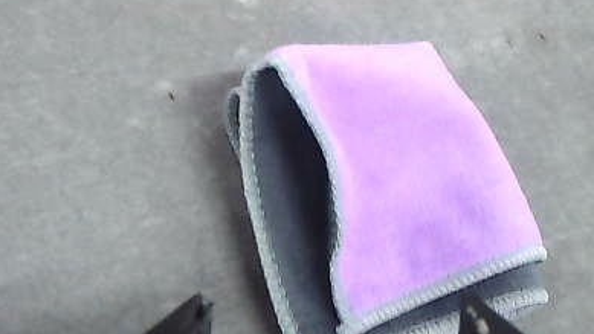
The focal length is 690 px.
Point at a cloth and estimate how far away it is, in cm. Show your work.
Position in the image: (390, 205)
Edges: (257, 237), (497, 143)
Size in pixels = sqrt((497 - 257)**2 + (237 - 143)**2) = 258 px
Physical size ~ 10.0 cm
Depth = focal length * physical size / size in pixels = 690 * 10.0 / 258 = 26.7 cm
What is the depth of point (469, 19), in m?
0.390
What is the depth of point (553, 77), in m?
0.389
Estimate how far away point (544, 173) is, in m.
0.351
